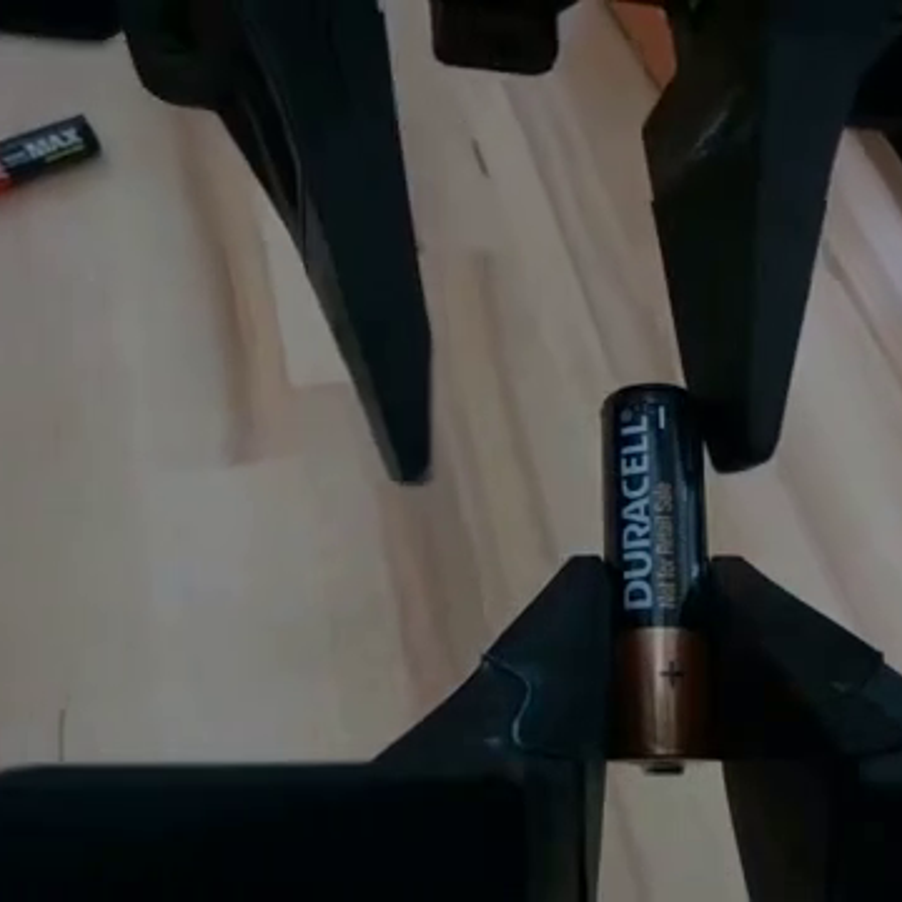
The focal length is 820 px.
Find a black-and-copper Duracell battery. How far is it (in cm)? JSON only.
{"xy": [655, 542], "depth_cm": 10.1}
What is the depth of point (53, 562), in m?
0.23
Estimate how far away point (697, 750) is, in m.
0.09
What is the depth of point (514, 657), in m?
0.07
